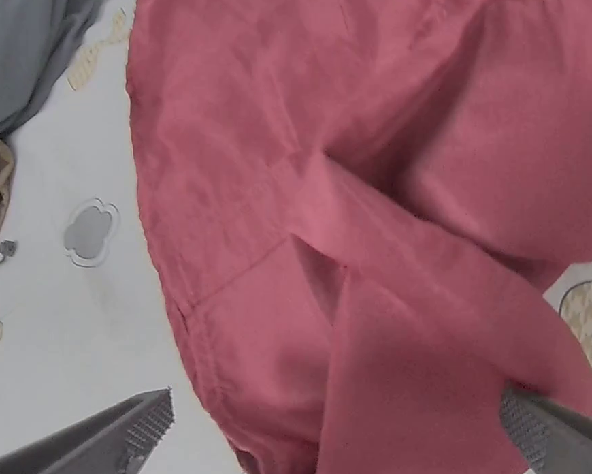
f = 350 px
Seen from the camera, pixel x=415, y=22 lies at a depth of 137 millimeters.
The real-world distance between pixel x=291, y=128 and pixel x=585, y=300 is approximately 139 millimeters.
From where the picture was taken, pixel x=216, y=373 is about 144 millimeters away.
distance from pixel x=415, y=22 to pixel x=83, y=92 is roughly 262 millimeters
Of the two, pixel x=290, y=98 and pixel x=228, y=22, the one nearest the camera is pixel x=290, y=98.
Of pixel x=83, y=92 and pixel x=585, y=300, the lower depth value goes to pixel x=585, y=300.
